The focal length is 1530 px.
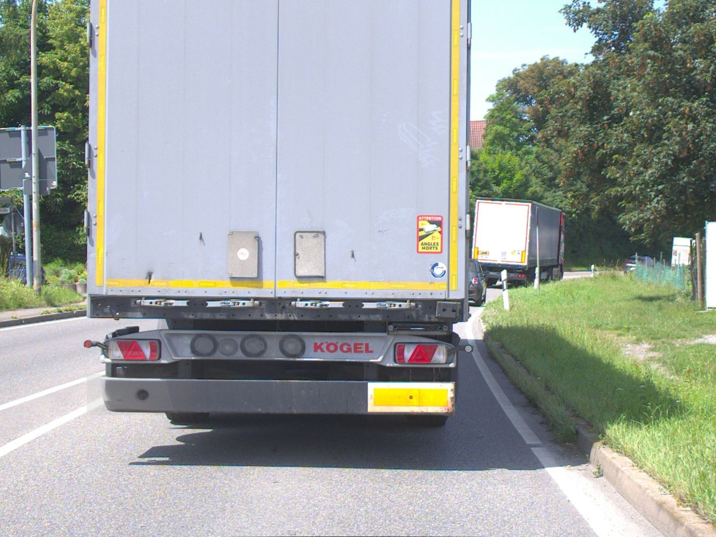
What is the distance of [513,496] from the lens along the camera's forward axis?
9.40m

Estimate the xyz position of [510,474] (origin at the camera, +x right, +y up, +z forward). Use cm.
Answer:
(103, -137, 1031)

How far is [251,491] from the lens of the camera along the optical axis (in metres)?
9.64

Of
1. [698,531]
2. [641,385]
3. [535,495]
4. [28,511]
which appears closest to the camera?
[698,531]

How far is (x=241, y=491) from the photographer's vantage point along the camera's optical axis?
9.67 m

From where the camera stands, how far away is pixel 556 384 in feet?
49.7

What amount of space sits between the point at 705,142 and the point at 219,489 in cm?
2625

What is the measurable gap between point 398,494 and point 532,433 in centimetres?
327

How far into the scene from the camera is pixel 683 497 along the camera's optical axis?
334 inches

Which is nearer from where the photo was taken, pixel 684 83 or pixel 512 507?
pixel 512 507

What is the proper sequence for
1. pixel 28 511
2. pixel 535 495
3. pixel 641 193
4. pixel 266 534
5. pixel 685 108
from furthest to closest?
pixel 641 193
pixel 685 108
pixel 535 495
pixel 28 511
pixel 266 534

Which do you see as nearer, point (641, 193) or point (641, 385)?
point (641, 385)

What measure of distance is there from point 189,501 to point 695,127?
26.0 m

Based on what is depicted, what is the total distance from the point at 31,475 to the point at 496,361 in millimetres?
11908

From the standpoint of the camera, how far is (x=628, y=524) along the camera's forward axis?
8.52 m

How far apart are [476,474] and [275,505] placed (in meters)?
1.75

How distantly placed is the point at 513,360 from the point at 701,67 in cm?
1735

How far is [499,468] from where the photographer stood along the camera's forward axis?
10457 millimetres

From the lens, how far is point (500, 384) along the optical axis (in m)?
17.4

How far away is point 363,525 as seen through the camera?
27.4 feet

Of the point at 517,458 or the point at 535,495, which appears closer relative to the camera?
the point at 535,495

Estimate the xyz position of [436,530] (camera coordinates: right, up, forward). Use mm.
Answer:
(425, -1409, 8317)

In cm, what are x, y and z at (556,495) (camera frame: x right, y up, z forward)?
(123, -140, 953)
